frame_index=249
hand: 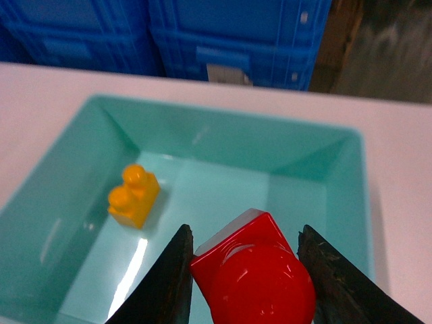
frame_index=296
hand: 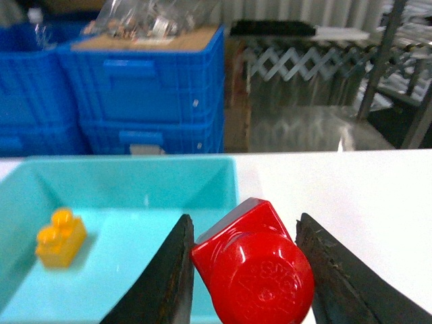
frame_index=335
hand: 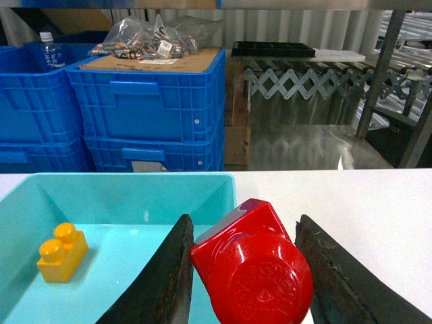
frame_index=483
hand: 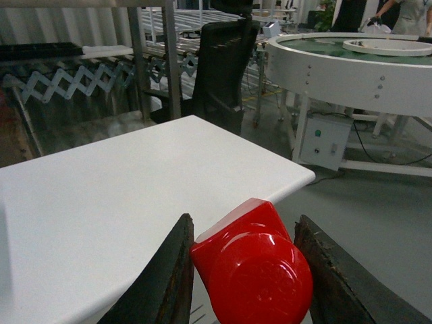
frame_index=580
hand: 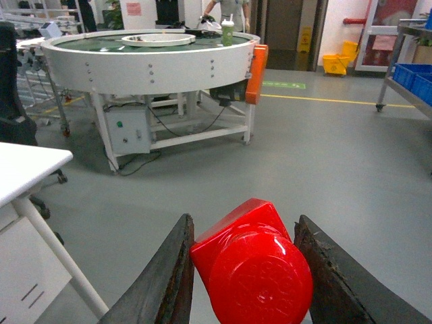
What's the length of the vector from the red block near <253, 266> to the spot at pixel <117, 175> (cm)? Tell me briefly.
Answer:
Somewhere around 208.6 centimeters.
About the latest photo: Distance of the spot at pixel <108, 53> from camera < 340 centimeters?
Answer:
Yep
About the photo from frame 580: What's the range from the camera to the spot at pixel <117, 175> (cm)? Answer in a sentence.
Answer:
The spot at pixel <117, 175> sits about 200.7 centimeters away.
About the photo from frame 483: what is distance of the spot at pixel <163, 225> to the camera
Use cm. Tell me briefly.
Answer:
About 47.7 centimeters.
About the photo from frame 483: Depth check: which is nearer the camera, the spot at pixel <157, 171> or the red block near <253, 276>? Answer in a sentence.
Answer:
The red block near <253, 276> is closer.
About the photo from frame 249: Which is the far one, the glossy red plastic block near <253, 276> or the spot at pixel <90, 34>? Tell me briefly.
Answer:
The spot at pixel <90, 34>, by depth.
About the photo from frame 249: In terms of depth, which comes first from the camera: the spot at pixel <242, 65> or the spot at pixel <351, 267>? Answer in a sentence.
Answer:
The spot at pixel <351, 267> is closest.
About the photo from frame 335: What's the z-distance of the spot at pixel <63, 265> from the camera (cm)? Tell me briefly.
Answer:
Approximately 35.4 centimeters.
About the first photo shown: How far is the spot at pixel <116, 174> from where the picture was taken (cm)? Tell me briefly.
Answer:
About 37.5 centimeters from the camera.
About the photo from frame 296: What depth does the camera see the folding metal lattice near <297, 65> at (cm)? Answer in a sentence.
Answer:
It's about 141.9 centimeters away.
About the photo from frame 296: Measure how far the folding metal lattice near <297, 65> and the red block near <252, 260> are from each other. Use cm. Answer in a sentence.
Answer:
I'd say 151.8 centimeters.
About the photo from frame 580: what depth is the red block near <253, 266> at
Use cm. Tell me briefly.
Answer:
6.6 centimeters, roughly.
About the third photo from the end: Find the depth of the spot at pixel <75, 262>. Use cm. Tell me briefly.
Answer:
38.0 centimeters or so.
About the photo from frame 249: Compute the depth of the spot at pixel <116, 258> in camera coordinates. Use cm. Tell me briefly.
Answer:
31.0 centimeters.
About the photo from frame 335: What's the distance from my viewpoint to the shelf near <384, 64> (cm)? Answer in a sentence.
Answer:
Its depth is about 117.3 centimeters.
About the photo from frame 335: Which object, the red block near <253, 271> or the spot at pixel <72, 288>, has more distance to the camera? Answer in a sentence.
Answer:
I'd go with the spot at pixel <72, 288>.
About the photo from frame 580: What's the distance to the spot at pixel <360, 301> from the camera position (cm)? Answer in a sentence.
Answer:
The spot at pixel <360, 301> sits about 6.3 centimeters away.
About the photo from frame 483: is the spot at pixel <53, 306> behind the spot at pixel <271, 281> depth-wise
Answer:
Yep
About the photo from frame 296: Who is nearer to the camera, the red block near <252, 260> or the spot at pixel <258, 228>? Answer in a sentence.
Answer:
The red block near <252, 260> is closer to the camera.
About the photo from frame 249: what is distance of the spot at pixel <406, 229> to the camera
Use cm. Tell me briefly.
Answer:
Depth: 31.6 centimeters.
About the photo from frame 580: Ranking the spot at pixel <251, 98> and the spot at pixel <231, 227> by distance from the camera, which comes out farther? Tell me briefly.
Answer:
Looks like the spot at pixel <251, 98>.
